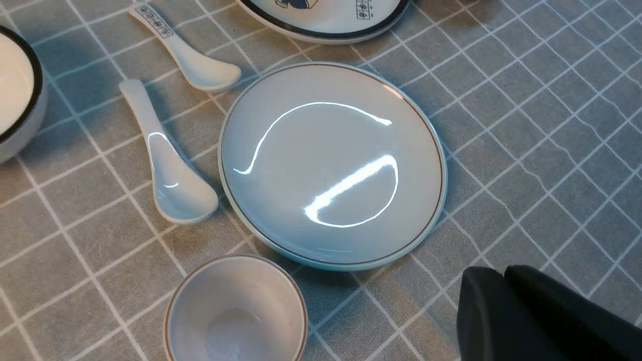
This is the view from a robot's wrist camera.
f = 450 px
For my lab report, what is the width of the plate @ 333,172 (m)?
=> 0.181 m
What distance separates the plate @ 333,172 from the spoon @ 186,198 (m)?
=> 0.115 m
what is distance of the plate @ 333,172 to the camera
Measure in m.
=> 0.364 m
